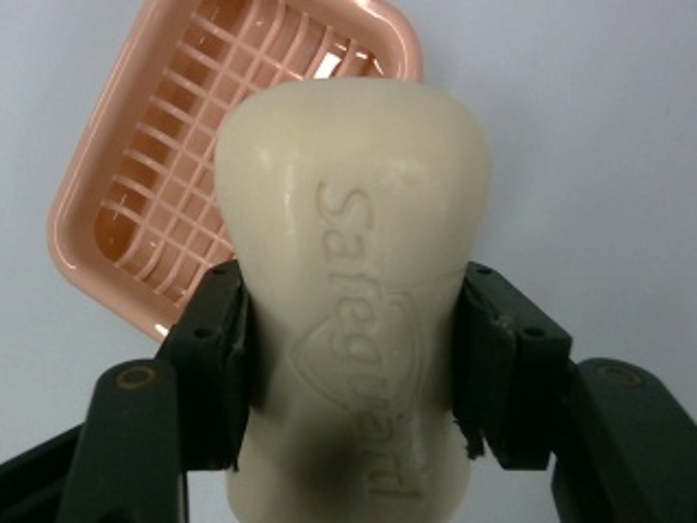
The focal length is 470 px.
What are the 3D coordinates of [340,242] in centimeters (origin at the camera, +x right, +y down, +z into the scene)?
(-0.1, -0.3, 6.7)

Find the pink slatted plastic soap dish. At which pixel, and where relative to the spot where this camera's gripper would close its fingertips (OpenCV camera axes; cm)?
[142, 186], offset (-7.2, -3.4, 4.5)

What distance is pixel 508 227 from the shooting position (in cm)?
16.3

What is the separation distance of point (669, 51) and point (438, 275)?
134 mm

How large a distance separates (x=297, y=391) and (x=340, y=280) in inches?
0.77

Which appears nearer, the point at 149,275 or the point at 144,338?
the point at 149,275

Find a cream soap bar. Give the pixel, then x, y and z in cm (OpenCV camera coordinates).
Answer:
(353, 273), at (0.1, 0.2, 6.9)

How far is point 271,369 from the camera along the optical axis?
76 mm

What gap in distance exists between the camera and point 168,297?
0.158 metres

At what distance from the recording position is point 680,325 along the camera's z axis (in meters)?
0.161

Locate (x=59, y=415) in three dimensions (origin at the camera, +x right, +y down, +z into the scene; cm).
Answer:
(-12.3, 6.5, 19.0)

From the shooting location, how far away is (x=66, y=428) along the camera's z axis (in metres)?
0.190

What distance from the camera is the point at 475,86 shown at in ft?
0.523

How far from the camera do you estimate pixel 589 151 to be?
158mm

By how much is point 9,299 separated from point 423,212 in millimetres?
195

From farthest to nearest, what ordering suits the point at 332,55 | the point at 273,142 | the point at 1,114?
the point at 1,114
the point at 332,55
the point at 273,142

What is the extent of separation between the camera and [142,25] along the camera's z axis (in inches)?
5.42

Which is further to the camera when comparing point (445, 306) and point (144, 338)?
point (144, 338)

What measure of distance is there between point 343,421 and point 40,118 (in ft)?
0.582
